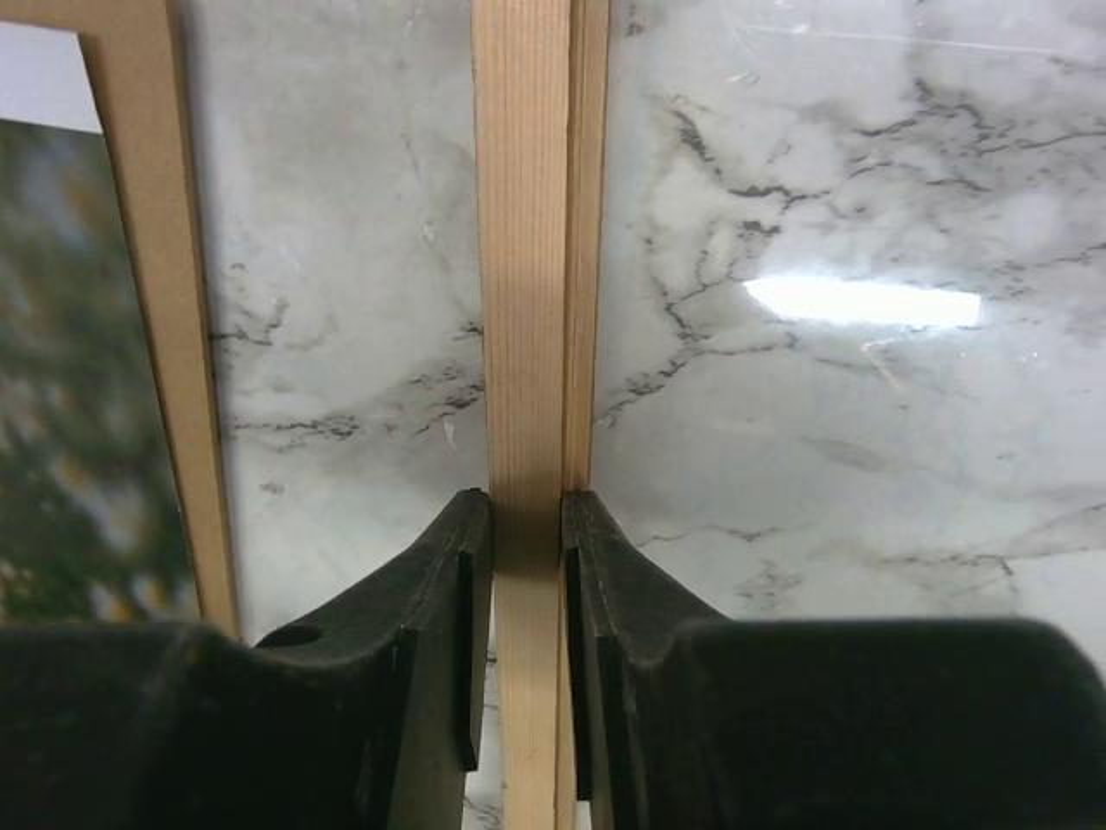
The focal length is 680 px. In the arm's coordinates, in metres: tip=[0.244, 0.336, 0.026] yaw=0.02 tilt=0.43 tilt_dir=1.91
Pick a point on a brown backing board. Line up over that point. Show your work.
Brown backing board: pixel (128, 35)
Spot straight below the gripper: (529, 508)
Gap right in the picture ≈ -0.070 m
Gap up in the picture ≈ 0.093 m
Picture right, in the arm's axes = (cos(yaw), sin(yaw)) = (cos(0.02), sin(0.02)) = (1.000, 0.020)
Picture up, in the arm's axes = (-sin(yaw), cos(yaw)) = (-0.020, 1.000)
Move = gap right × picture right + gap up × picture up = -0.070 × (1.000, 0.020) + 0.093 × (-0.020, 1.000) = (-0.072, 0.092) m
Target = tip + move = (0.244, 0.336) + (-0.072, 0.092) = (0.172, 0.428) m
Length of the move = √((-0.072)² + 0.092²) = 0.117 m
Lined up before the move (within 0.02 m)? 0.117 ≥ 0.02, so no
